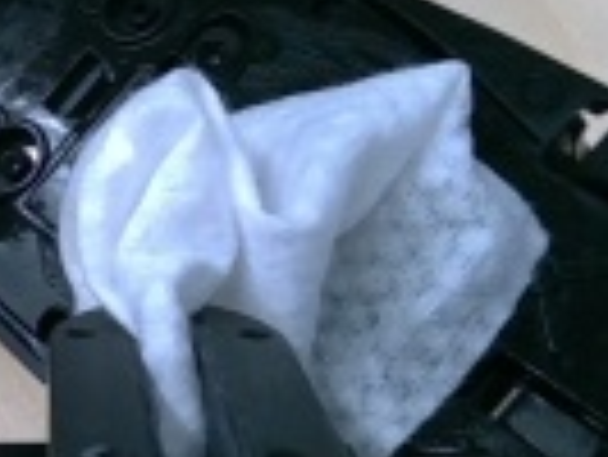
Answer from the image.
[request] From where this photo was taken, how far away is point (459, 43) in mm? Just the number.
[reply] 108
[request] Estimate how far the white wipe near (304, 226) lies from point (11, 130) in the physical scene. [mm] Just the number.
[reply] 64
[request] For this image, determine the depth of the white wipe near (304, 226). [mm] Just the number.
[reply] 95
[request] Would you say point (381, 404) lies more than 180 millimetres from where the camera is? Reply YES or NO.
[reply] NO
